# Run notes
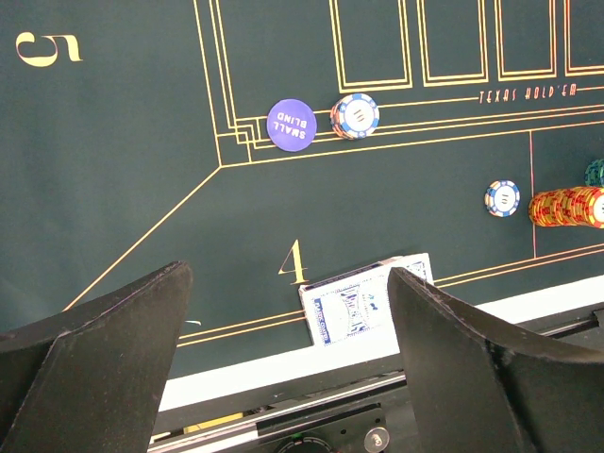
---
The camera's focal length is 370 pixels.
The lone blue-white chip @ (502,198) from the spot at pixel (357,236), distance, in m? 0.17
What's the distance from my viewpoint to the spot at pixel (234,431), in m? 0.37
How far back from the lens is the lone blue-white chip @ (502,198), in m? 0.41
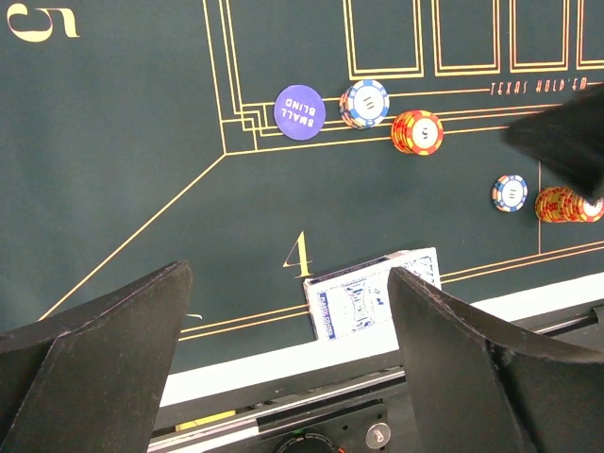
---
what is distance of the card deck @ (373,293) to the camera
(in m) 0.36
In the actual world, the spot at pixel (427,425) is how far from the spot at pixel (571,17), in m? 0.49
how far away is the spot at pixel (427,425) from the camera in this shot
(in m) 0.10
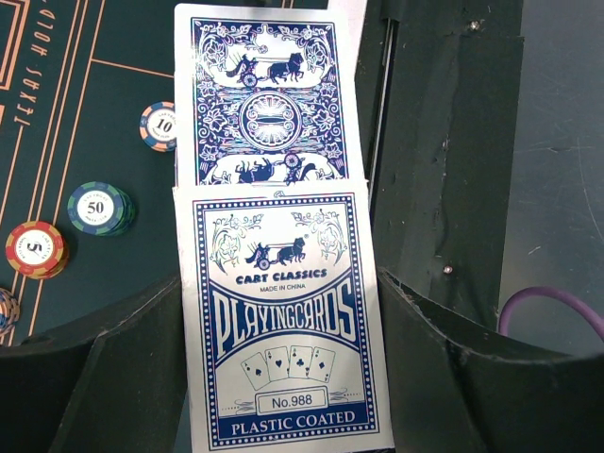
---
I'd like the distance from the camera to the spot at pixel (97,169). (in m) 0.30
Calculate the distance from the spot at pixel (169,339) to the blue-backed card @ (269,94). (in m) 0.09
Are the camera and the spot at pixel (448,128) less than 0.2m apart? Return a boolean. False
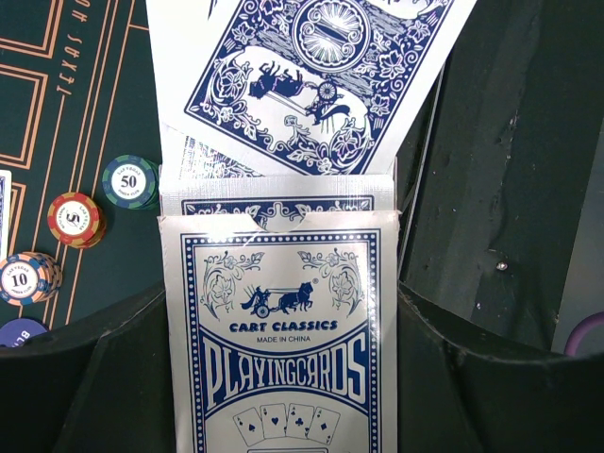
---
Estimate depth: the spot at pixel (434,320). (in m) 0.09
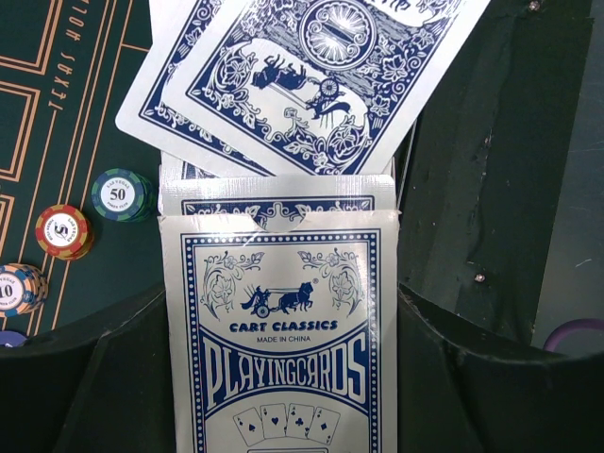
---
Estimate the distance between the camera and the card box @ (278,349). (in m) 0.10
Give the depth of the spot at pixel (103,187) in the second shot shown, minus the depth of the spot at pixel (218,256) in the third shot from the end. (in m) 0.18
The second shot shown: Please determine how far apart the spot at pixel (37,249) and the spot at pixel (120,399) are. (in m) 0.26
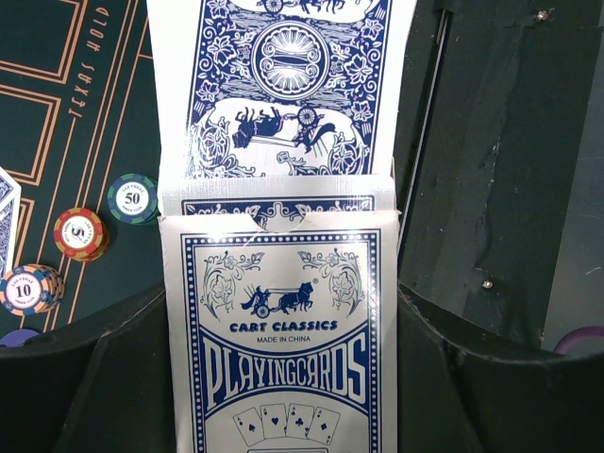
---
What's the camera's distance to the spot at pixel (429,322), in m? 0.09
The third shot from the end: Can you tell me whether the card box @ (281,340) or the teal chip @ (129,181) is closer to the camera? card box
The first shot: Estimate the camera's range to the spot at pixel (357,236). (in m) 0.38
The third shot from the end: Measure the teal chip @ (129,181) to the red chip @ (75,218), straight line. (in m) 0.05
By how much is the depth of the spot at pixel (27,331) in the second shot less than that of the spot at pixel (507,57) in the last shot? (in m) 0.25
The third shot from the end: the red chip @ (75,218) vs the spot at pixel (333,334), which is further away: red chip @ (75,218)
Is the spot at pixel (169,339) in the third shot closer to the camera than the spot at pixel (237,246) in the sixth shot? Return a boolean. True
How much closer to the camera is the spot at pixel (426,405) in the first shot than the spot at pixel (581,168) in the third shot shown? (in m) 0.27
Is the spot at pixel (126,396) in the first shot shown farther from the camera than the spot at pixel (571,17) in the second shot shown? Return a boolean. False
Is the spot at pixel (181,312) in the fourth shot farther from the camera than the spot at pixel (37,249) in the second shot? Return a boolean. False
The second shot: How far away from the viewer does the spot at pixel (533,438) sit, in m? 0.06
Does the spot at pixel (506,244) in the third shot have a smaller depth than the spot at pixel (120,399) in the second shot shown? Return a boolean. False
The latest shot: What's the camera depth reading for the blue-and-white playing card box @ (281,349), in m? 0.10
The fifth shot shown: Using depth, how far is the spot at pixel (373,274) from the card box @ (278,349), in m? 0.03
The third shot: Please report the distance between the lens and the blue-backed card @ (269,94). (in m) 0.13
